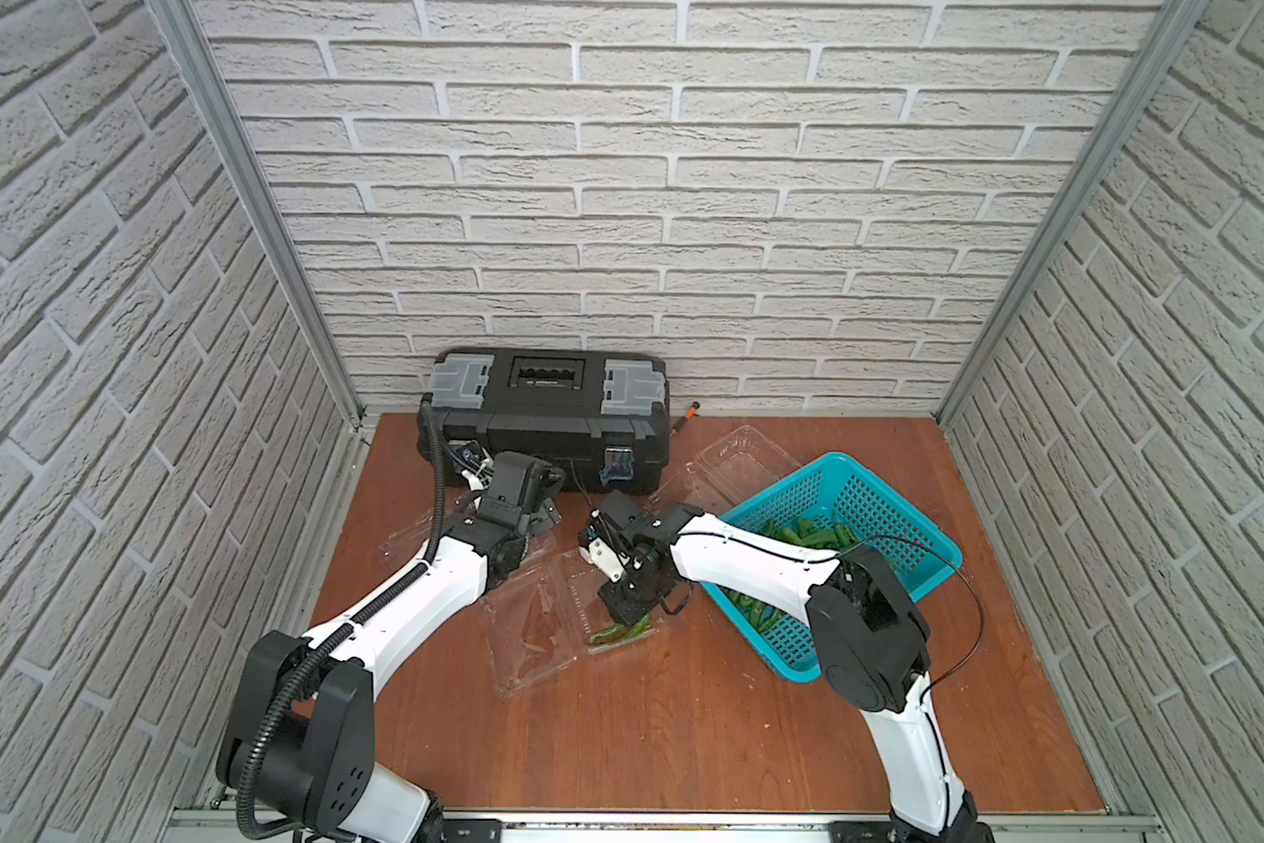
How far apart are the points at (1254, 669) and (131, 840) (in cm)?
125.4
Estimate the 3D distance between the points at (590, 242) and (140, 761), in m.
0.914
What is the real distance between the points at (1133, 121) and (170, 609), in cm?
138.3
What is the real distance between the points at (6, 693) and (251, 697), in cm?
31.1
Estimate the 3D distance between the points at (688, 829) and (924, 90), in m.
1.010
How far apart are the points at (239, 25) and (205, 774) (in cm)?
97.0
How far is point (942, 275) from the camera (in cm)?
103.9
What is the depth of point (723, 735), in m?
0.850
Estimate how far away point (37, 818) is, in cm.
59.5
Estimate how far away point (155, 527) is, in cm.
73.5
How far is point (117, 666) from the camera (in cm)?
68.5
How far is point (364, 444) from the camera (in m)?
1.200
